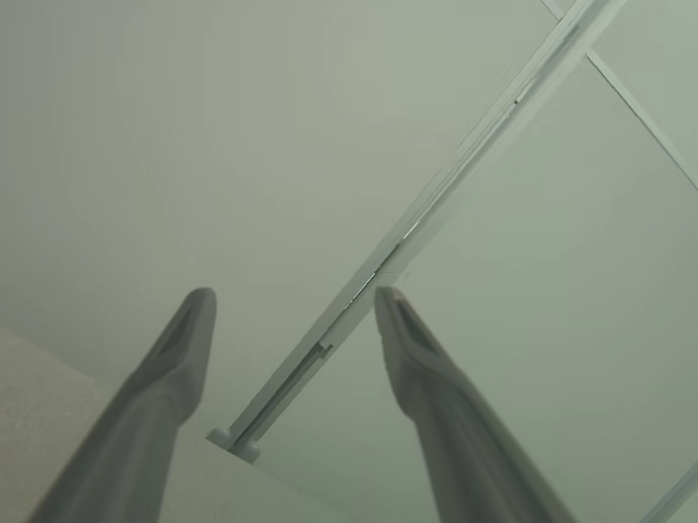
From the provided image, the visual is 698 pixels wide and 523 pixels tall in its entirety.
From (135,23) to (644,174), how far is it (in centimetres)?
97.7

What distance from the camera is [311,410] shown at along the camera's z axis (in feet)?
2.680

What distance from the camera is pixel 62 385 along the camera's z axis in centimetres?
36.4

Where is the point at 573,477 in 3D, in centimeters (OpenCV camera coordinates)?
(51.3, 49.7, 99.5)

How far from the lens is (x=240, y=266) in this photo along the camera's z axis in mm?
699

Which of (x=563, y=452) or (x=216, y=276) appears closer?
(x=216, y=276)

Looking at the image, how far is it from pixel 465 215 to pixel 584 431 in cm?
58.9

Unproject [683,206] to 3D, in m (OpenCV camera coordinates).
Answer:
(0.689, -0.114, 0.893)

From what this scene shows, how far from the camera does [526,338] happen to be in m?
0.882

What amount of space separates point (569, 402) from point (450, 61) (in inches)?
29.89

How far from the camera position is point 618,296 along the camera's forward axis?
0.908 m

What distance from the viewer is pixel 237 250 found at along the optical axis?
690mm

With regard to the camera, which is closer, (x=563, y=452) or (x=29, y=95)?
(x=29, y=95)

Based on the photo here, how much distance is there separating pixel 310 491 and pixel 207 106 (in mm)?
786

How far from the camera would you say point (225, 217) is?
67.1 centimetres

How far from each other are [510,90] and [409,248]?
0.332 m

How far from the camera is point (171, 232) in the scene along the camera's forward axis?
65.5 cm

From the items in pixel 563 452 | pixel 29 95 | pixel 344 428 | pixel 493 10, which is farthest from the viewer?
pixel 563 452

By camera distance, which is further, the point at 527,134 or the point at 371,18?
the point at 527,134

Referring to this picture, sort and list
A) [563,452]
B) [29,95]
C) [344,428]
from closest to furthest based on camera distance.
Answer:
[29,95] → [344,428] → [563,452]

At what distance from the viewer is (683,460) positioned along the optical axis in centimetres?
106.3

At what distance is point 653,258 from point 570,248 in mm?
202

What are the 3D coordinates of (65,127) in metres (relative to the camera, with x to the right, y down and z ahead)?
(-0.446, -0.211, 0.574)
